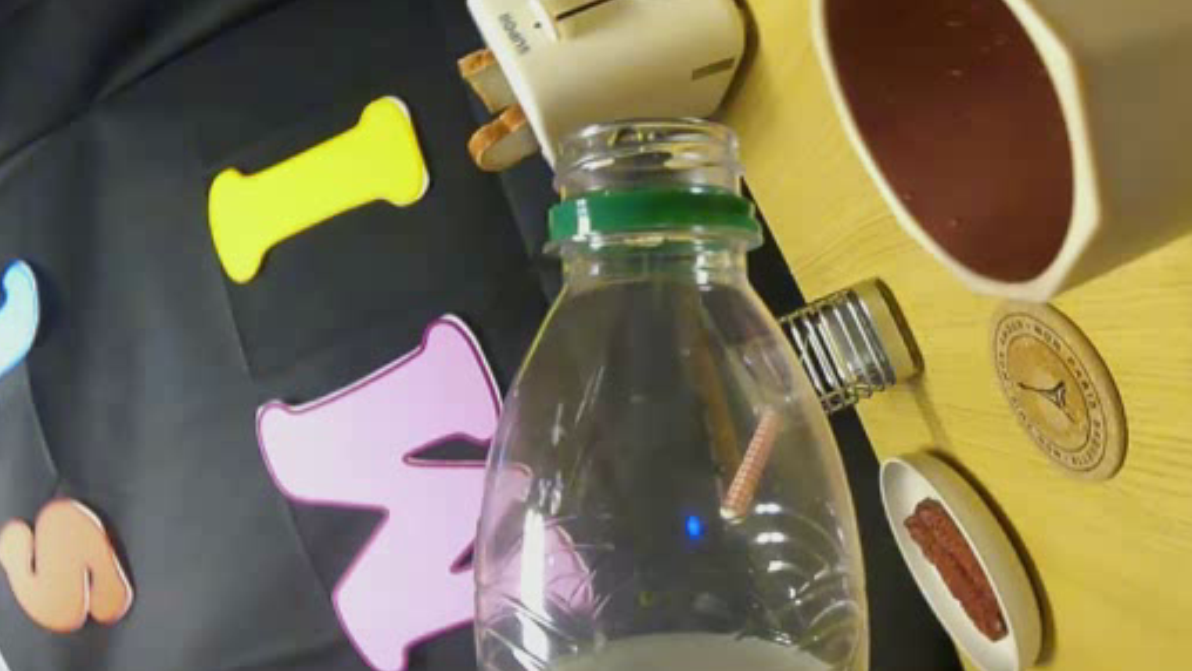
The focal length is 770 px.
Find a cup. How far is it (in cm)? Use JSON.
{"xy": [1104, 59], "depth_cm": 8.1}
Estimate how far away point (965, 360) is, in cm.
43.0
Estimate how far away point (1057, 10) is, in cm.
7.9
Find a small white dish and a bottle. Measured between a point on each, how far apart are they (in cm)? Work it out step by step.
Small white dish: at (916, 482), depth ≈ 54.4 cm
Bottle: at (665, 545), depth ≈ 9.8 cm
Difference across the image ≈ 16.8 cm
Depth difference = 54.4 - 9.8 = 44.6 cm
Straight-line distance = √(difference across the image² + depth difference²) = √(16.8² + 44.6²) = 47.7 cm
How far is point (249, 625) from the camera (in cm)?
74.9
